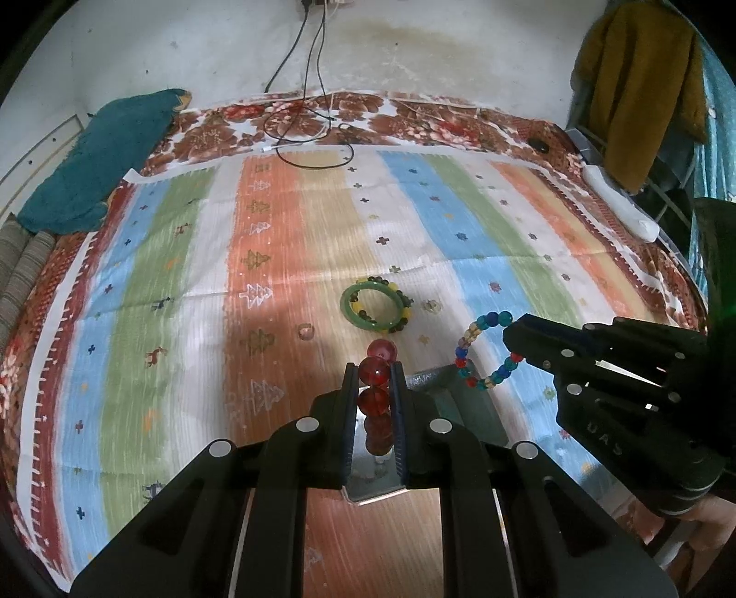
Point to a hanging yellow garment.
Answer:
(644, 78)

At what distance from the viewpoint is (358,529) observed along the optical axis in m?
0.19

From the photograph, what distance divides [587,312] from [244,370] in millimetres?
533

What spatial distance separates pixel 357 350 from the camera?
31.3 centimetres

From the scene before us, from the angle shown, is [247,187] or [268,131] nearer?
[247,187]

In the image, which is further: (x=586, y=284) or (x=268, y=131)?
(x=268, y=131)

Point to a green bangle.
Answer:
(375,306)

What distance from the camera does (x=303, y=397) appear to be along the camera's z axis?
26.8 centimetres

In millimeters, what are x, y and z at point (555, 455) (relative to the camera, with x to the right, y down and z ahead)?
(214, 177, 245)

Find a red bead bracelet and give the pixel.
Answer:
[377,368]

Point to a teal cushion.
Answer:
(101, 157)

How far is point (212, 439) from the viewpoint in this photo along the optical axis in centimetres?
22.1

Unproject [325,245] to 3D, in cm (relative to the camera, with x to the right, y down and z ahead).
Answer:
(-6.9, -8.6, 40.5)

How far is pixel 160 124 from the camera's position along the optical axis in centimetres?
54.4

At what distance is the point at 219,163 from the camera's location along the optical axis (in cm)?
52.9

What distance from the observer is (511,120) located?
2.902ft

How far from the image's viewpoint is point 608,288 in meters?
0.45

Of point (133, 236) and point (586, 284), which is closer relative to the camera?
point (133, 236)

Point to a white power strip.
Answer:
(617, 203)

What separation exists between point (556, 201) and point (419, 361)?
0.68 m

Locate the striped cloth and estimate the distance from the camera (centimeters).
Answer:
(276,230), 41.2 centimeters

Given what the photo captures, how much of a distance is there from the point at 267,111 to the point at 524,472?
0.97 metres

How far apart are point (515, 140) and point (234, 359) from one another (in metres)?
1.09
